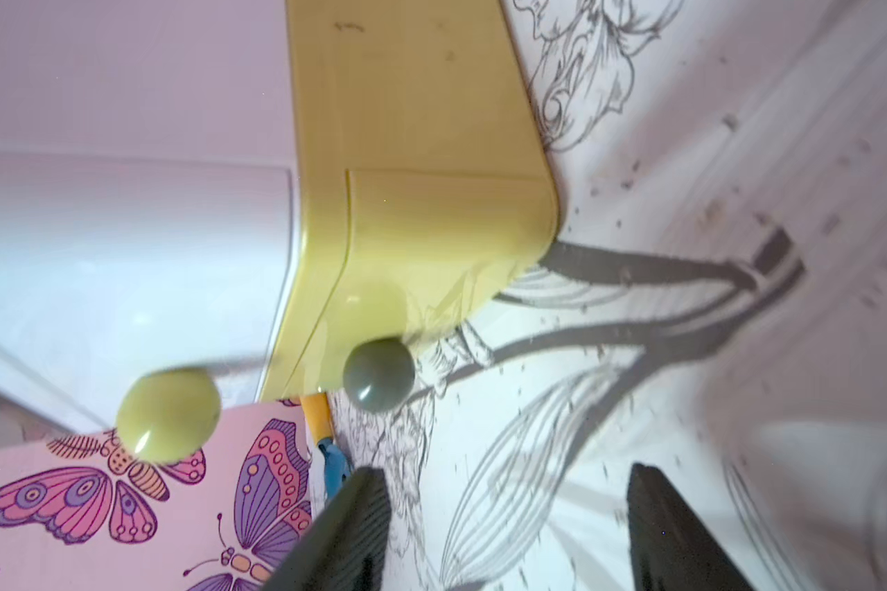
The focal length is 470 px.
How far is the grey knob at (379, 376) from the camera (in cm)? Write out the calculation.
Physical size ≈ 2.8 cm
Edges: (343, 376), (415, 376)
Size in pixels = 415 - 343 = 72 px
Distance from the camera = focal length * physical size / size in pixels = 470 * 2.8 / 72 = 18.3 cm
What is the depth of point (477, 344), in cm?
19.4
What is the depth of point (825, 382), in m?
0.08
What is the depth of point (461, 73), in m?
0.14
